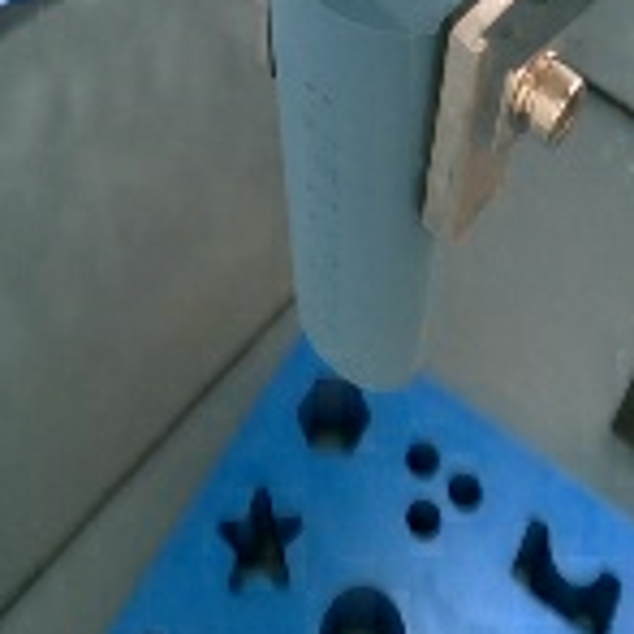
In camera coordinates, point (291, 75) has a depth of 13.0 cm.
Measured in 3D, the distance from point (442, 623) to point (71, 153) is 29.2 cm.
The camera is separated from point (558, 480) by 37.5 cm.
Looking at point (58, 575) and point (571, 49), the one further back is point (571, 49).
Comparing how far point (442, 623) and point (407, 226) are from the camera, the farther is point (442, 623).
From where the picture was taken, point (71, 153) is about 41.0 cm away.
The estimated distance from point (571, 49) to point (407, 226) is 52.8 cm.
